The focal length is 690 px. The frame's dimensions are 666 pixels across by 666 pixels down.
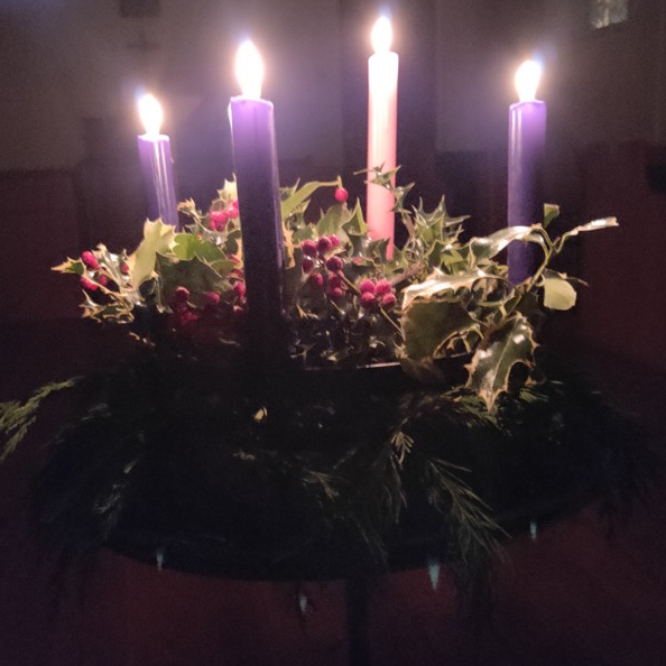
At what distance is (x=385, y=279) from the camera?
1.67 feet

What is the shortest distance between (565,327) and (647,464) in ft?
7.36

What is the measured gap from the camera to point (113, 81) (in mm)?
4425

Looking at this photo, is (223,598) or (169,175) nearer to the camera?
(169,175)

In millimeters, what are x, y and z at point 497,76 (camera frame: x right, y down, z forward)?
(1124, -1754, 4673)

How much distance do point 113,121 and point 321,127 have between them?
4.45 ft

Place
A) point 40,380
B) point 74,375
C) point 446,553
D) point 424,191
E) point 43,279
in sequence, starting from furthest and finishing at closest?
point 424,191
point 43,279
point 40,380
point 74,375
point 446,553

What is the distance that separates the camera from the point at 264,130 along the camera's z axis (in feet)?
1.36

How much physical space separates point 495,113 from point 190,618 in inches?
170

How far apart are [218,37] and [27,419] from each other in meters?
4.42

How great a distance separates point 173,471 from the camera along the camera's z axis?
44 cm

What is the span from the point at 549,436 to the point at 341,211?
0.26 m

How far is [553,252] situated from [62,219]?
10.6ft

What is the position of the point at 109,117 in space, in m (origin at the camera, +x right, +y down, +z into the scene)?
(-1.45, -1.40, 4.44)

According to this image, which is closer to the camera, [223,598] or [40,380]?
[223,598]

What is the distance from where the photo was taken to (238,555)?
1.35 ft

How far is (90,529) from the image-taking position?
43 centimetres

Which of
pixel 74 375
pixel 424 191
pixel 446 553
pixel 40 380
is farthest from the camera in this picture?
pixel 424 191

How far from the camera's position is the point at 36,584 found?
1269 millimetres

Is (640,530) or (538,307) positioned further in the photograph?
(640,530)

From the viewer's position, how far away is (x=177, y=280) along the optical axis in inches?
18.6

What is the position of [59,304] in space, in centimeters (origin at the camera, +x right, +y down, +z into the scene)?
(-135, -14, 340)

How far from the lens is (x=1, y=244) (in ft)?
10.8
